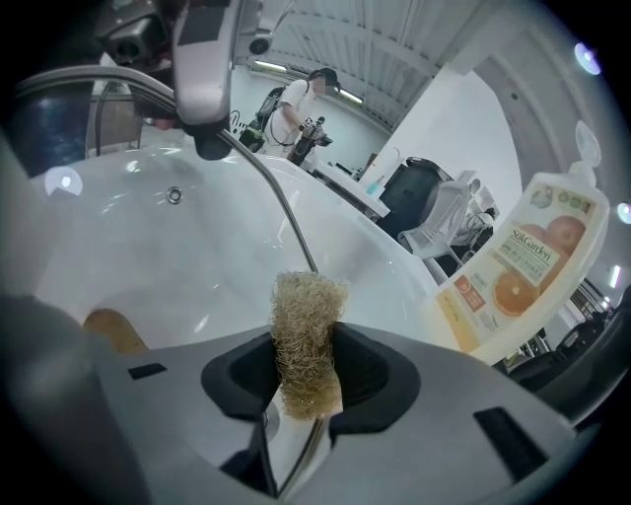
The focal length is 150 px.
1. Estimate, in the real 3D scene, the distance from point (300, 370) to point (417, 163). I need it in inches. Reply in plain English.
A string stretched from point (300, 370) to point (417, 163) would measure 63.3 in.
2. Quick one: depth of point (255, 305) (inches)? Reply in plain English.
In this image, the depth of point (255, 305) is roughly 6.7 in.
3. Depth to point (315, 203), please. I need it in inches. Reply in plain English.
The distance between the lens and point (315, 203) is 10.0 in.
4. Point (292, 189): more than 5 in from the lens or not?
yes
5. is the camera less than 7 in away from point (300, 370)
yes
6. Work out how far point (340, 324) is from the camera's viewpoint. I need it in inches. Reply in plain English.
Along the camera's viewing axis, point (340, 324) is 3.7 in out.
